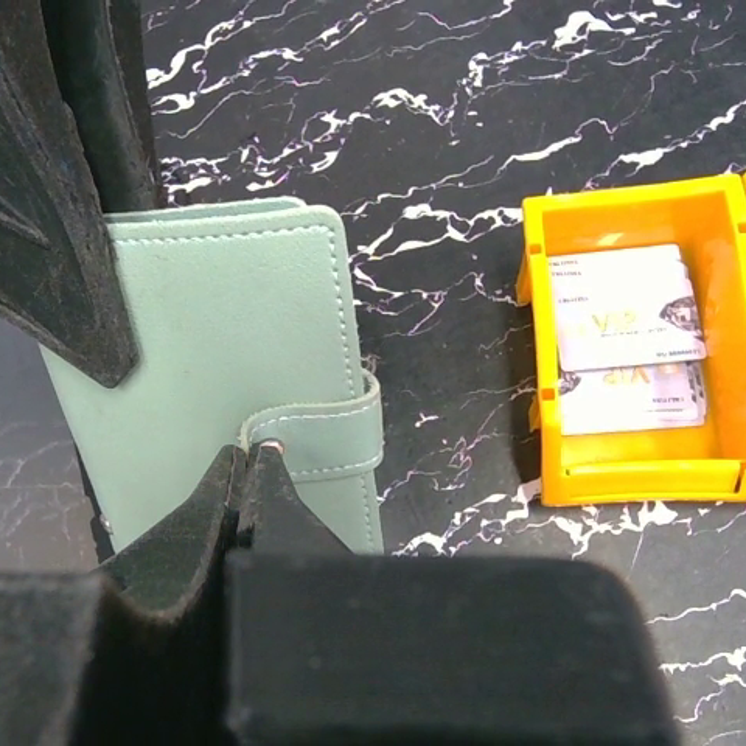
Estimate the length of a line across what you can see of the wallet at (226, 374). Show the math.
Physical span ≈ 7.8 cm
Opposite edges: (50, 374), (370, 374)
Span in pixels = 370 - 50 = 320 px
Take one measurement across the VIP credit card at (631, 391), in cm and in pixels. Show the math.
Physical span ≈ 4.1 cm
Opposite edges: (630, 366), (635, 430)
Span in pixels = √((635 - 630)² + (430 - 366)²) = 64 px
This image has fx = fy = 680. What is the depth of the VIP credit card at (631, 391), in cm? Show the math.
Distance from the camera = focal length × physical span / span in pixels = 680 × 4.1 / 64 = 43.6 cm
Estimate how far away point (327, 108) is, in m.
0.56
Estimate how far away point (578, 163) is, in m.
0.49
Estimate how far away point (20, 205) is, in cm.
13.4
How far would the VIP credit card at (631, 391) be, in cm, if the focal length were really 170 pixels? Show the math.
Distance from the camera = focal length × physical span / span in pixels = 170 × 4.1 / 64 = 10.9 cm
